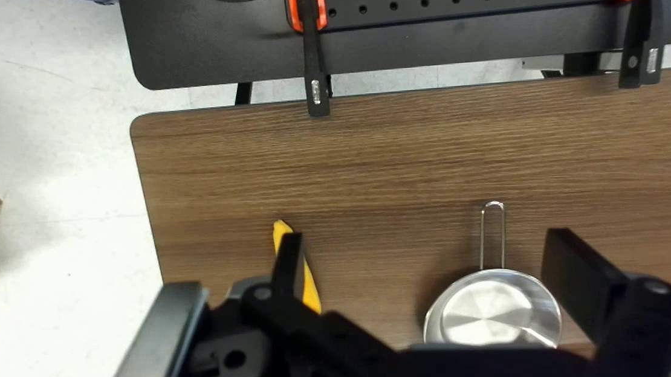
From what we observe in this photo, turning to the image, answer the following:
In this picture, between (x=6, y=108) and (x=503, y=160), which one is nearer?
(x=503, y=160)

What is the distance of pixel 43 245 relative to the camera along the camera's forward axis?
1243 mm

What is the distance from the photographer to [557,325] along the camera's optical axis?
42.7cm

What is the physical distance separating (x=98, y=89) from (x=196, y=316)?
1168mm

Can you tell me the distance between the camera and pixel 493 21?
1.196 ft

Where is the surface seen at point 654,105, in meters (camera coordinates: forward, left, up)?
(0.385, -0.283, 0.074)

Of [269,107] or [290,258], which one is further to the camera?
[269,107]

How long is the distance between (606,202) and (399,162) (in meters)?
0.200

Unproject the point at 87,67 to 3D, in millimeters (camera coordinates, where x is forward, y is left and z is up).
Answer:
(1085, 590, 289)

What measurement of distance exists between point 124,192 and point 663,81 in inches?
45.89

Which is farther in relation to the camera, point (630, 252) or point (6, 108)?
point (6, 108)

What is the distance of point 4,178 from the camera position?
1.187 metres

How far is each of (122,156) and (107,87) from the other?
173mm

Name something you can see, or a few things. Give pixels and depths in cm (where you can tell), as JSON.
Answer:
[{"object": "carrot toy", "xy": [311, 288]}, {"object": "bowl", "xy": [491, 309], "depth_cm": 44.2}]

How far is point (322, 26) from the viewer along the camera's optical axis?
0.355 m

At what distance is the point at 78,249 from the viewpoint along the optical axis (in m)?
1.242

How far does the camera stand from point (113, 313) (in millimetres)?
1302

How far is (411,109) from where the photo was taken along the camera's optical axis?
1.297 feet
